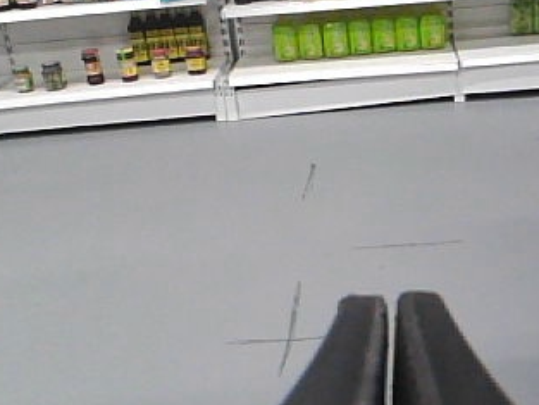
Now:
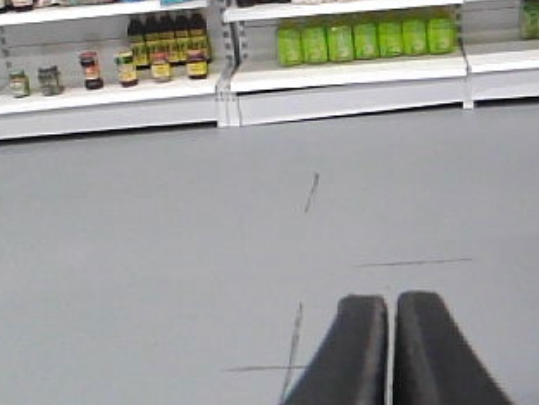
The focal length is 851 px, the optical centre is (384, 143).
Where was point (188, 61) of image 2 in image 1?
[187, 57]
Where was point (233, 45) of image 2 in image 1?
[230, 42]
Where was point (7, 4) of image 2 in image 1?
[11, 2]
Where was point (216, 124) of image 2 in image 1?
[214, 118]
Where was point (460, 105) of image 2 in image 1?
[451, 99]
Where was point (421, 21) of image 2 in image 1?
[413, 18]
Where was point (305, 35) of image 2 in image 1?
[301, 31]
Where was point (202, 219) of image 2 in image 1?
[203, 206]
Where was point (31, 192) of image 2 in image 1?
[37, 182]
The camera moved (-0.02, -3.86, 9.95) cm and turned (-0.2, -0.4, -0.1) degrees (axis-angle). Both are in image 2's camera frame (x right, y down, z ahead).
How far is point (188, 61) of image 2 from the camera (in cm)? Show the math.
In image 1: (187, 57)
Lens distortion: small
Corrected for the turn = (187, 57) rotated by (0.2, 0.4, 0.1) degrees = (193, 54)
Parallax in y = 54 - 61 = -7 px, too small to triangulate
Depth by eye ≈ 323.5 cm
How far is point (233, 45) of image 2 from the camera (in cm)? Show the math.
In image 1: (230, 42)
Lens distortion: small
Corrected for the turn = (230, 42) rotated by (0.2, 0.4, 0.1) degrees = (236, 39)
Parallax in y = 39 - 45 = -6 px, too small to triangulate
Depth by eye ≈ 338.0 cm
